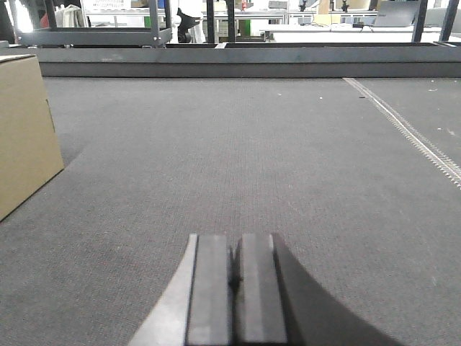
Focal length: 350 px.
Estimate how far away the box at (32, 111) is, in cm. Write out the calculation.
Real span ≈ 16.6 cm
Edges: (32, 55), (32, 194)
Span in the image = 194 − 55 = 139 px
Depth = focal length × real span ÷ span in the image = 350 × 16.6 ÷ 139 = 41.8 cm
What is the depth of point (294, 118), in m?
0.656
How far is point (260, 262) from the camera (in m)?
0.097
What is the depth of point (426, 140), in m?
0.558
